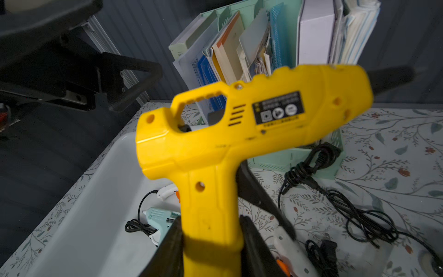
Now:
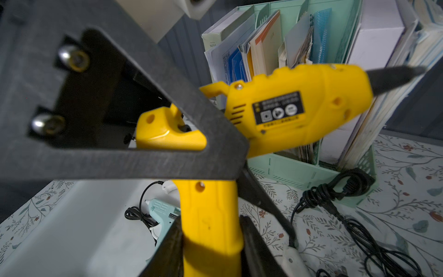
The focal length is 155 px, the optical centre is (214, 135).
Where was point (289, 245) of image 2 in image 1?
[279, 224]
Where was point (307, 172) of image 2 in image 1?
[286, 154]
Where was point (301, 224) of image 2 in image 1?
[289, 204]
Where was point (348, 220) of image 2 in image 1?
[329, 191]
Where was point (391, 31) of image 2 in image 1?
[325, 19]
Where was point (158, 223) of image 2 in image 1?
[157, 229]
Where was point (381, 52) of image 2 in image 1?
[322, 38]
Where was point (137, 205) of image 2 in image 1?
[136, 217]
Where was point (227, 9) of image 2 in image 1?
[192, 17]
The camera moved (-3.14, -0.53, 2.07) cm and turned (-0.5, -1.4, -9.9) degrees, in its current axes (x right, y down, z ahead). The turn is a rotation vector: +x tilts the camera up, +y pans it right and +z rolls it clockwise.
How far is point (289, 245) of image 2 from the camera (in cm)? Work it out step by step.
In image 1: (279, 224)
Lens distortion: small, but non-square pixels can throw off triangulation
Depth ≈ 28.2 cm
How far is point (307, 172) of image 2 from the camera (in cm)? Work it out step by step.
In image 1: (286, 154)
Lens distortion: small
Without the rotation = (286, 154) rotated by (0.5, 1.4, 9.9) degrees = (286, 165)
Shift in x = 286 - 307 = -21 px
Pixels from centre = 286 - 214 = 72 px
Depth = (focal length * move right - pixels from centre * move ahead) / shift = (155 * (-3.14) - 72 * 2.07) / (-21) = (-486.7 - 149.04) / (-21) = -635.74 / (-21) = 30.3 cm
